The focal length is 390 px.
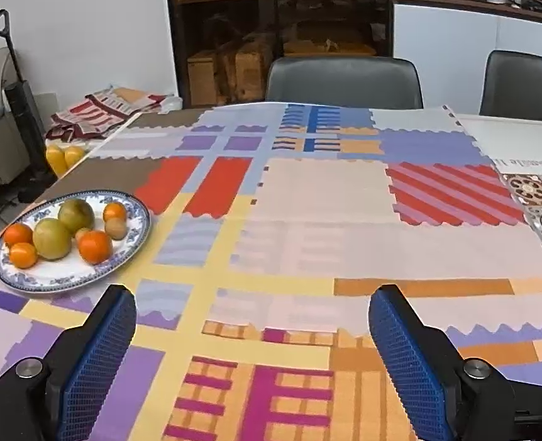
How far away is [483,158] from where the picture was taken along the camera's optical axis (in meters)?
0.595

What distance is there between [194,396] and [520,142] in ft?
2.401

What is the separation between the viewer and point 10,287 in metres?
0.375

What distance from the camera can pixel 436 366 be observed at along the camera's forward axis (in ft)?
0.268

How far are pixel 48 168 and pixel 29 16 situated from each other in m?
0.903

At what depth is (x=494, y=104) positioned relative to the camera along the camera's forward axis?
0.890 metres

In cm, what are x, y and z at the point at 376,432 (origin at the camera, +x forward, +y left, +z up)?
(24.7, -7.8, -15.6)

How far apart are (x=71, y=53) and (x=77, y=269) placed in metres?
1.826

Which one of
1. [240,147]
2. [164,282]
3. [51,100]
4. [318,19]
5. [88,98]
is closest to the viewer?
[164,282]

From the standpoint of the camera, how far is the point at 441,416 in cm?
7.1

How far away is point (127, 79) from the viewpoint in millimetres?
1788

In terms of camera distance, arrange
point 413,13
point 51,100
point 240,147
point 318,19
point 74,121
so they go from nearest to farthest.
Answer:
point 240,147 < point 413,13 < point 318,19 < point 74,121 < point 51,100

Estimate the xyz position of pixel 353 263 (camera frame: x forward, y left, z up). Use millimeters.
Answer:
(404, -87, -47)

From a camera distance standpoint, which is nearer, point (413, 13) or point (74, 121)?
point (413, 13)

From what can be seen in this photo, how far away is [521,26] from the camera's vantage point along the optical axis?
1031mm

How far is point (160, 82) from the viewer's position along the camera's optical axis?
1785 millimetres

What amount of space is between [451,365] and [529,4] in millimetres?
1778

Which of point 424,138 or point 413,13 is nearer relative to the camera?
point 424,138

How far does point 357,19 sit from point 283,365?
138.7cm

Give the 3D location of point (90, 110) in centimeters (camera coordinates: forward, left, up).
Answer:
(157.0, 81.8, 48.7)

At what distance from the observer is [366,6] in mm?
1250

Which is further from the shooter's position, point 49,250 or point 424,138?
point 424,138

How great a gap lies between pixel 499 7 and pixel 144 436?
1.473 metres
